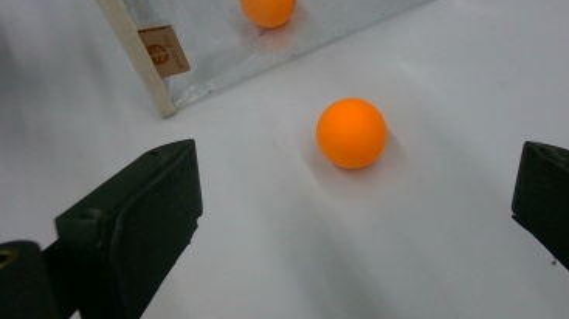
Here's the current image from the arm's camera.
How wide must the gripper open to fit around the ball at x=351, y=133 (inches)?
1.5 in
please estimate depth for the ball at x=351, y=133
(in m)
0.177 m
